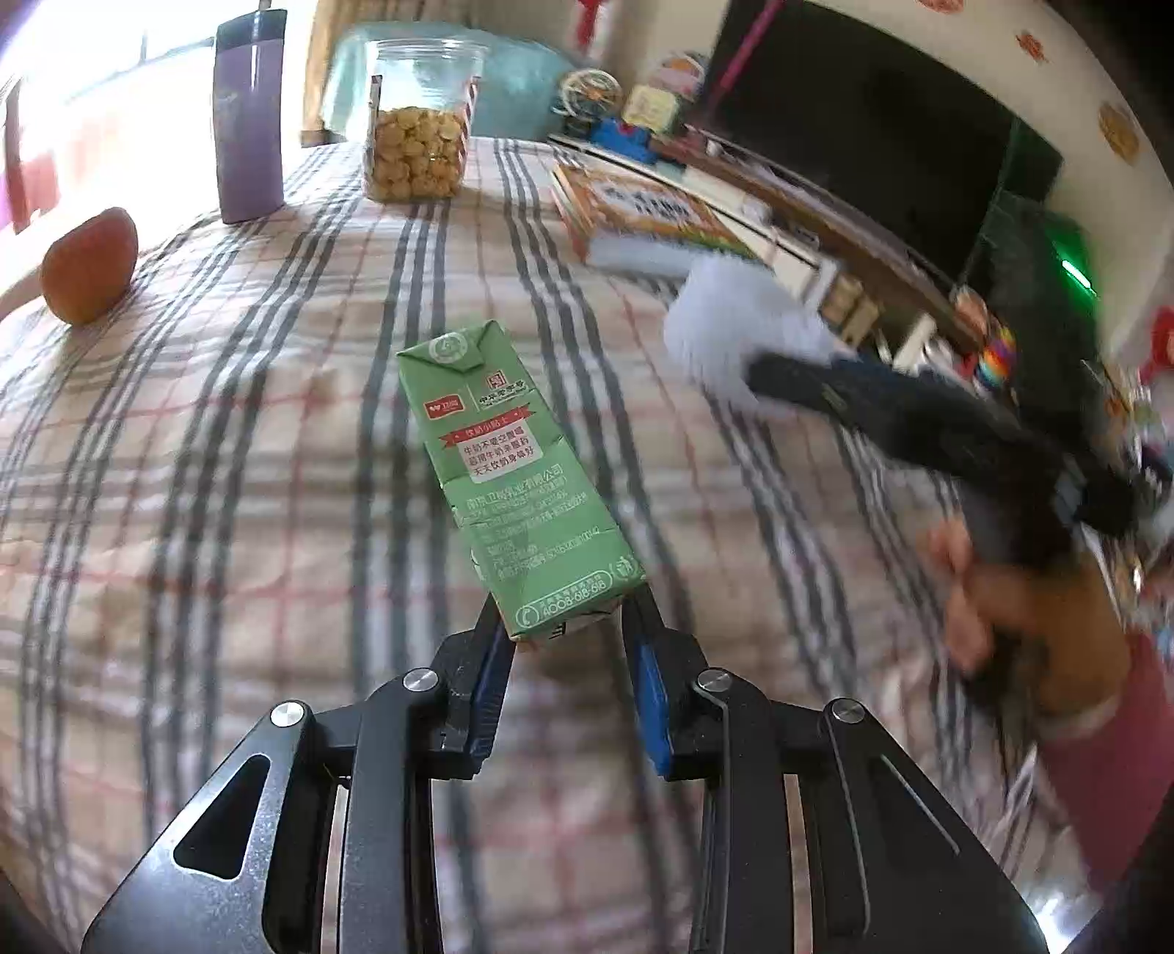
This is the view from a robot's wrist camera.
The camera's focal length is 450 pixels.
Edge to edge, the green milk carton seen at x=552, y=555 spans 3.1 centimeters.
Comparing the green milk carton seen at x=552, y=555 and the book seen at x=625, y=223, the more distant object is the book.
